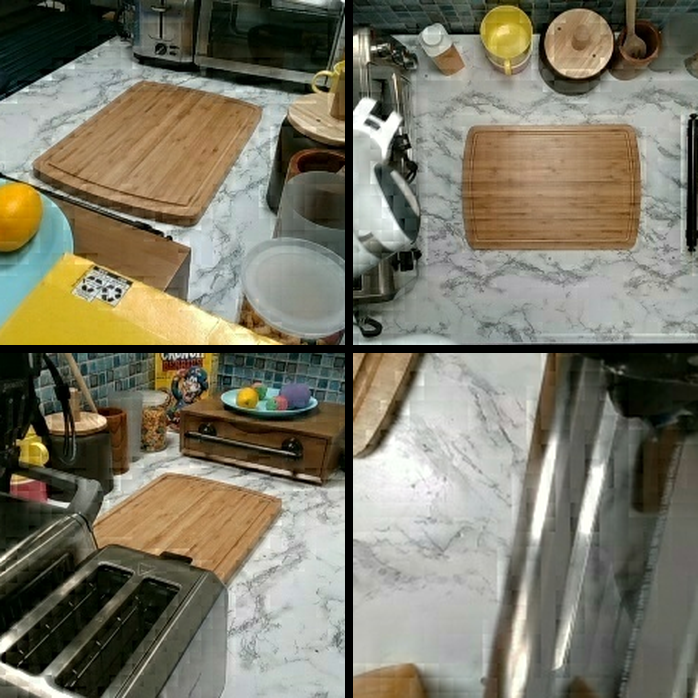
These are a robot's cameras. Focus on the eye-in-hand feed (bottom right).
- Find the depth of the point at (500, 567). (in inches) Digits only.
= 14.8
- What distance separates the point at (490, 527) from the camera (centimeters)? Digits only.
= 37.3
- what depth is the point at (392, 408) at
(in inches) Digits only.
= 13.9
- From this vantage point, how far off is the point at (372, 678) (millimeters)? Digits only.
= 367
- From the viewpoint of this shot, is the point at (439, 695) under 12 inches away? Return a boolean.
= False
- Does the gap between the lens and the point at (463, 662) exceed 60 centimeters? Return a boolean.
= False
